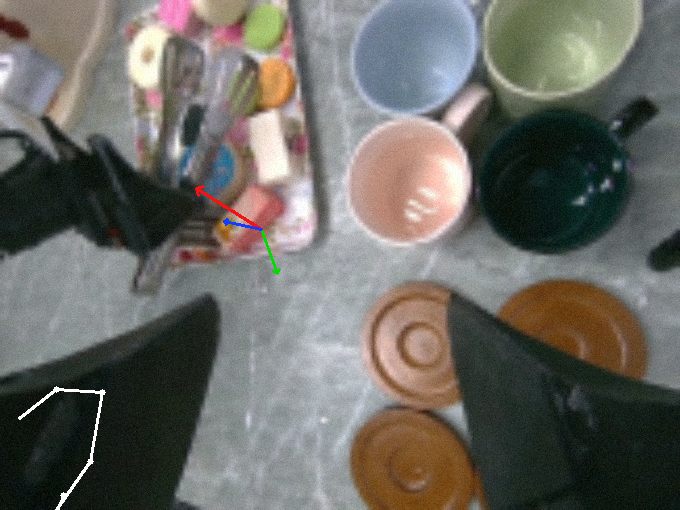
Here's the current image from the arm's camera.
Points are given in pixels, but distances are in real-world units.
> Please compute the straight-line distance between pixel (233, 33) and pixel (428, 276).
326 mm
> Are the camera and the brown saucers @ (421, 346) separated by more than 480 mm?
no
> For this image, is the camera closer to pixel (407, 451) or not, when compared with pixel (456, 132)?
no
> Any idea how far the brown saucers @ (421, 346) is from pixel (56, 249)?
496 mm
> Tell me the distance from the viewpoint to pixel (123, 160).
324 mm
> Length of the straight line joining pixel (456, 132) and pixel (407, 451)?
271 mm
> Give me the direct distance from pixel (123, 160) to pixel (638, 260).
400 mm
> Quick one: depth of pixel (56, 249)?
550 mm
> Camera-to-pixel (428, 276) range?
367 mm
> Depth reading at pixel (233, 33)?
439 mm
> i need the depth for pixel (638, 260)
309 mm
